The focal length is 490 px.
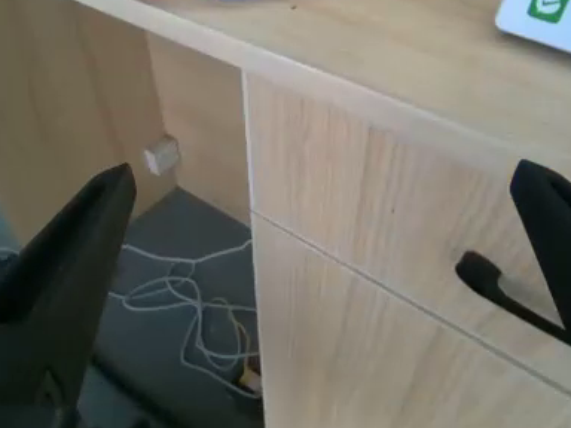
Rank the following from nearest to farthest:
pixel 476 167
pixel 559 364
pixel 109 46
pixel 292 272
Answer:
pixel 476 167
pixel 559 364
pixel 292 272
pixel 109 46

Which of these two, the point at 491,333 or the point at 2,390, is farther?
the point at 491,333

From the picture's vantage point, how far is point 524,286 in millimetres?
265

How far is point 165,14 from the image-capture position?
0.288 metres

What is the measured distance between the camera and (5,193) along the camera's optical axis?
3.608ft

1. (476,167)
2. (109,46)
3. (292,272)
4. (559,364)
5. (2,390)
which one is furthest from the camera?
(109,46)

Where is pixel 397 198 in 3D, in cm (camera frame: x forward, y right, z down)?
(27.5, 6.4, -0.9)

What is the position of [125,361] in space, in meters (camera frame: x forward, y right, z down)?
(1.211, -0.392, 0.364)

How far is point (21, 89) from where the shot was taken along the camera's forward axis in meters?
1.004

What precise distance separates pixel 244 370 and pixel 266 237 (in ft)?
2.760

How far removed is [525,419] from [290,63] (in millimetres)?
300

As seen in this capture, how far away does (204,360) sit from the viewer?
1180 millimetres

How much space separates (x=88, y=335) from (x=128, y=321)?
1.243 m

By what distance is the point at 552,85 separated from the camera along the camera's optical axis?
9.59 inches

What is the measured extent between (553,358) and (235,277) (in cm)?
100.7

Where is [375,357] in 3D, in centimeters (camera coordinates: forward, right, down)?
(41.5, 7.6, 12.2)

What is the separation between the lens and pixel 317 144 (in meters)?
0.283

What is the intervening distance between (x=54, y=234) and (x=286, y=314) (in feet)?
1.221

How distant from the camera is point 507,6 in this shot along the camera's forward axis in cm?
25.8

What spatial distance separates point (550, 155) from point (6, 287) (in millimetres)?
215

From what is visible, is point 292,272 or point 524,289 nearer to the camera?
point 524,289

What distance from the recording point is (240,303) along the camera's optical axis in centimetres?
121.3
